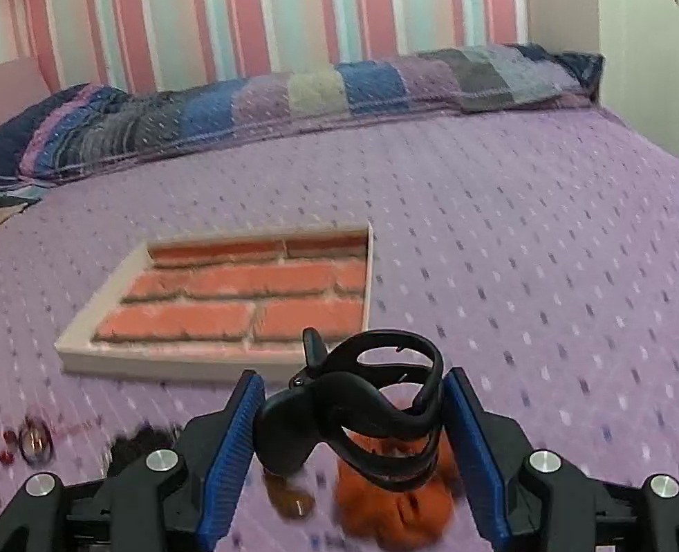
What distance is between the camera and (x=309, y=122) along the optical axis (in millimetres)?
1097

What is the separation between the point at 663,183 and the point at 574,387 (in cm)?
55.6

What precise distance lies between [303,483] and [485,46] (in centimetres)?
169.7

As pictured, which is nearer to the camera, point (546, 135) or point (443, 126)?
point (546, 135)

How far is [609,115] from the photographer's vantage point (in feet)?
3.30

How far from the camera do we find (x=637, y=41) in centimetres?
94.3

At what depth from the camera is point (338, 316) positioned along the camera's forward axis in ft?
1.40

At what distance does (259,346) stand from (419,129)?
2.591 ft

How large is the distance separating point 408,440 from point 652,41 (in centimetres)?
150.4

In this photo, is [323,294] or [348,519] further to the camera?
[323,294]

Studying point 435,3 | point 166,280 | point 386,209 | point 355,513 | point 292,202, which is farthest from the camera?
point 435,3

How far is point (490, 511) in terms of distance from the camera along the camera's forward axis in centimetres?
6.4

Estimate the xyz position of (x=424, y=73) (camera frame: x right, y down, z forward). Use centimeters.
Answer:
(24.0, -57.8, 111.0)

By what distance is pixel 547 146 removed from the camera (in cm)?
80.3

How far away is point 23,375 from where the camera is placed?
1.277 feet

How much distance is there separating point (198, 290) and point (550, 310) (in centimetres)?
39.7

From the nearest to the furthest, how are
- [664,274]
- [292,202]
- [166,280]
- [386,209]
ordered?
[664,274] < [166,280] < [386,209] < [292,202]

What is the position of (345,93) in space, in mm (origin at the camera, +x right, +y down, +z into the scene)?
(15, -497, 1096)

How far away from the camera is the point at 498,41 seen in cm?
150.4

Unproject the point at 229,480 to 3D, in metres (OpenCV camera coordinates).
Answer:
(-0.022, 0.042, 0.078)

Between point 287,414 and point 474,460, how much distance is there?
1.96 inches

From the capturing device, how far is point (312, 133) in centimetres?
109.6

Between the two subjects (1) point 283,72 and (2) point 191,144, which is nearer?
(2) point 191,144
